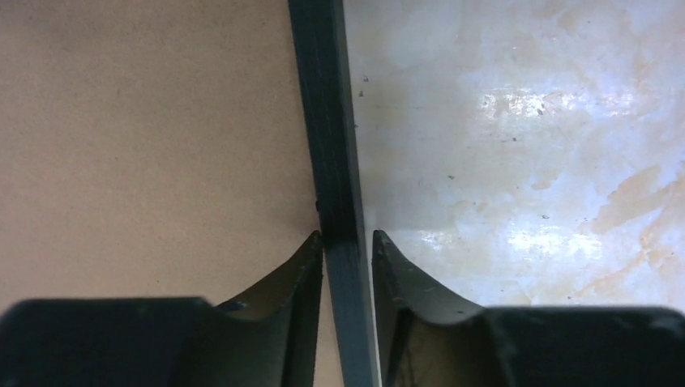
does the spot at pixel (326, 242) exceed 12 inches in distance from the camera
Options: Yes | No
No
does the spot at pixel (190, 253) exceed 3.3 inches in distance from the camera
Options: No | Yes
Yes
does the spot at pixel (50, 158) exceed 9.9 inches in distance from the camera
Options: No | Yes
No
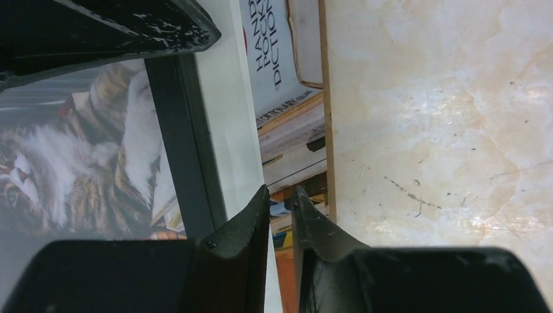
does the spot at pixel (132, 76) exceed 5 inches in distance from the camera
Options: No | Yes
Yes
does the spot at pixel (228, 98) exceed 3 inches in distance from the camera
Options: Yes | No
Yes
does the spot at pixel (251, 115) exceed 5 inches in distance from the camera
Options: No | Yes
Yes
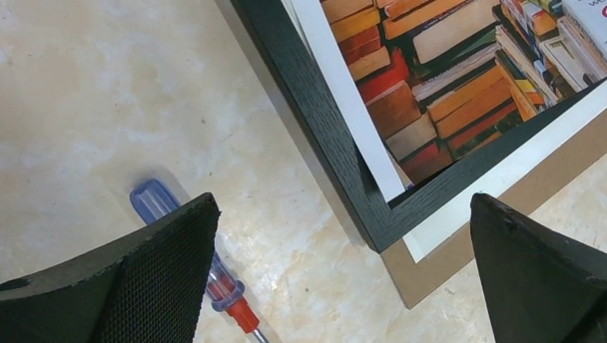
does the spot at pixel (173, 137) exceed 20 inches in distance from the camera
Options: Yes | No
No
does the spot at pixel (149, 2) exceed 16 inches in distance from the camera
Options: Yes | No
No
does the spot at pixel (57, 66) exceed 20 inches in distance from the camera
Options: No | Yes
No
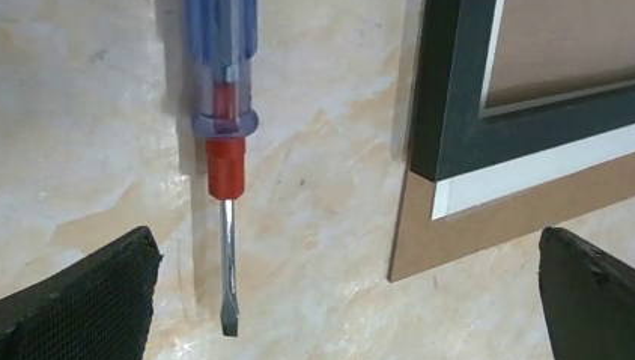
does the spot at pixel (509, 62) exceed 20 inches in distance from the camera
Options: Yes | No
No
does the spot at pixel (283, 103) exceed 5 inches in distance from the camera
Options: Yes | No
Yes
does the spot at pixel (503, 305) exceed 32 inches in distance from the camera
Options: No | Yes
No
